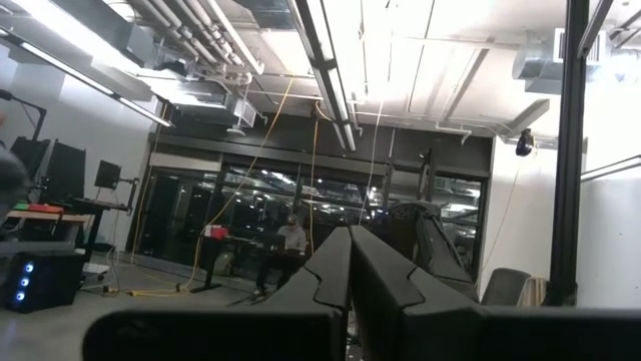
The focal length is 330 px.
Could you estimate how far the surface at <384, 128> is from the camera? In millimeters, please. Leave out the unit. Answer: 5137
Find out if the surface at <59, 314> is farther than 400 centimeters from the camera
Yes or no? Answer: no
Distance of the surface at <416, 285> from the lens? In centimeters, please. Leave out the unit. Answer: 6.6
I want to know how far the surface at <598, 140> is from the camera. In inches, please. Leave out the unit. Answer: 137.8
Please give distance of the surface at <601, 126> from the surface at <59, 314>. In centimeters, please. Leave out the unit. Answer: 561.8
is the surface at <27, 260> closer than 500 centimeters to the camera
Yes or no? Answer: yes
